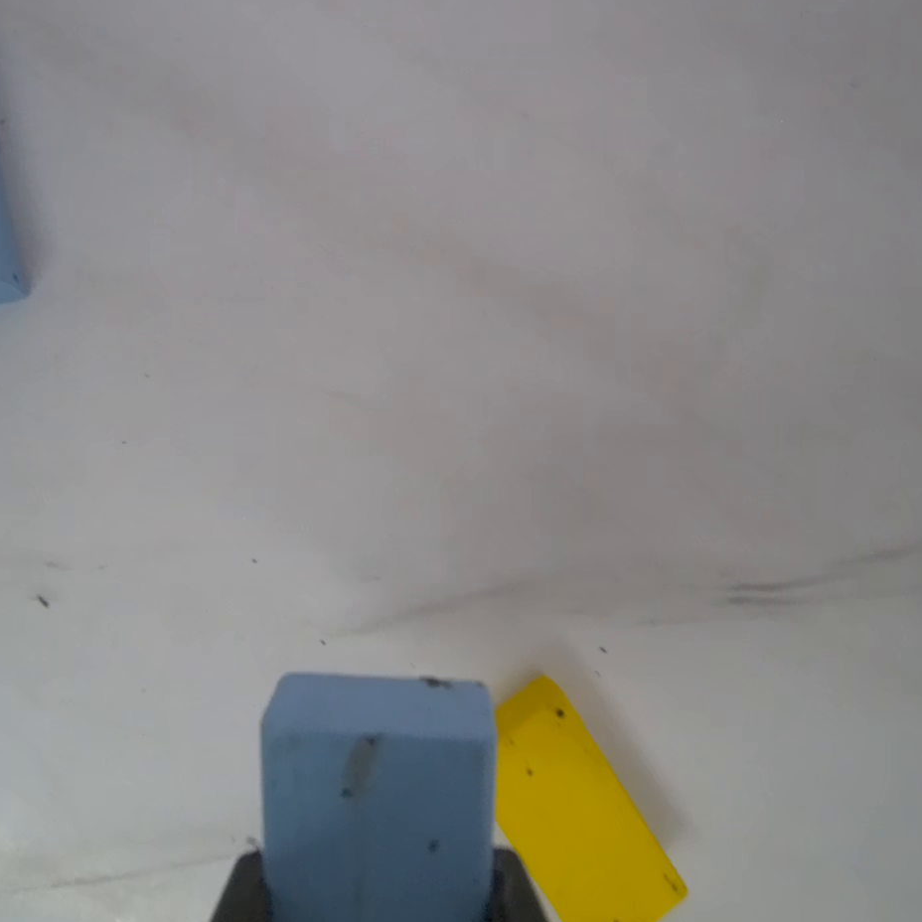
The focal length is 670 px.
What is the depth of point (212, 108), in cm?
16.0
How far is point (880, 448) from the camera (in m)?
0.184
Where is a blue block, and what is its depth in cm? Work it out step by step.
Pixel: (376, 752)
Opposite edges: (271, 907), (487, 907)
Span in the image = 487 - 271 = 216 px
True span ≈ 2.6 cm
Distance = focal length × true span / span in the image = 670 × 2.6 / 216 = 8.1 cm
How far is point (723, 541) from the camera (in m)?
0.180
